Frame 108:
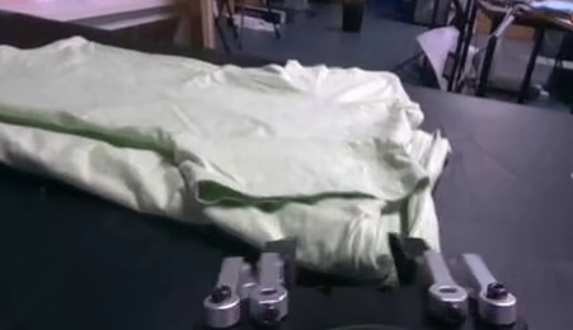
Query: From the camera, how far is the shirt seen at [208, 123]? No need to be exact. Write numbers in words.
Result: Forty centimetres
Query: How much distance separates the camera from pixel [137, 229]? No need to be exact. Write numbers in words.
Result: Twenty-eight centimetres
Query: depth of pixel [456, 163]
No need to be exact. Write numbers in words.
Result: Thirty-eight centimetres
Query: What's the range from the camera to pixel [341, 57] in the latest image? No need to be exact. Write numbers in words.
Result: Three hundred eighty-eight centimetres
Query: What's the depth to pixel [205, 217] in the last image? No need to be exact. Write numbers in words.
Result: Twenty-eight centimetres
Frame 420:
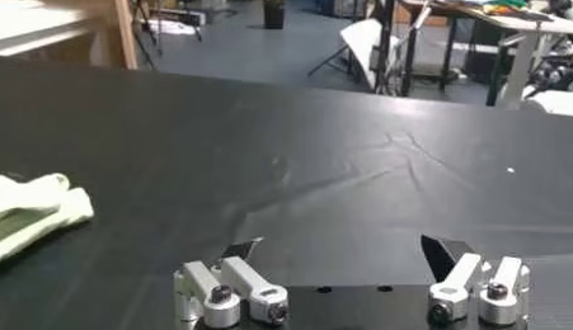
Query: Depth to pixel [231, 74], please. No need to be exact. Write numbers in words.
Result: Three hundred thirty-nine centimetres
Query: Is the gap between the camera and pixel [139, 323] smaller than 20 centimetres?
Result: Nope
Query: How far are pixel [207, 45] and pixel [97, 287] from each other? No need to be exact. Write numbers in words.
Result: Four hundred twenty centimetres
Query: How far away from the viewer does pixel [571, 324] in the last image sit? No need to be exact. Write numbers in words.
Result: Twenty-four centimetres
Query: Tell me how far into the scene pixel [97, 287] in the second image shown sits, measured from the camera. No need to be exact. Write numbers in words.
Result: Twenty-seven centimetres
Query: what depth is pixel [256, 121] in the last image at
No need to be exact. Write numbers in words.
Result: Forty-nine centimetres
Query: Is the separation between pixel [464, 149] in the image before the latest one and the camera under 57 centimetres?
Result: Yep
